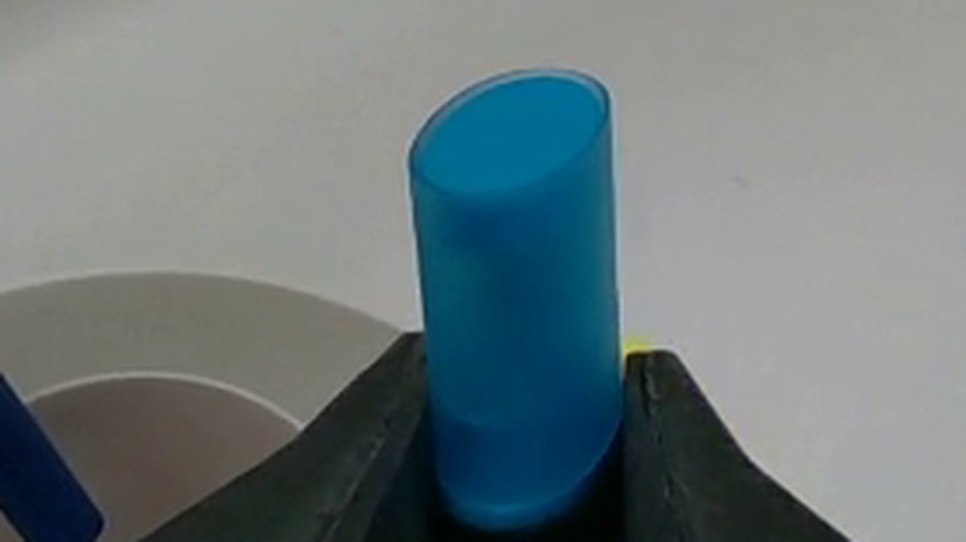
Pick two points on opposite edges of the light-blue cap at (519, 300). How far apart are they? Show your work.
True span ≈ 1.6 cm
Edges: (424, 305), (616, 296)
Span in the image = √((616 − 424)² + (305 − 296)²) = 192 px
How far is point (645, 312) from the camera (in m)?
0.39
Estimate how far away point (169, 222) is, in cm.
37.5
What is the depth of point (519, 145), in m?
0.11
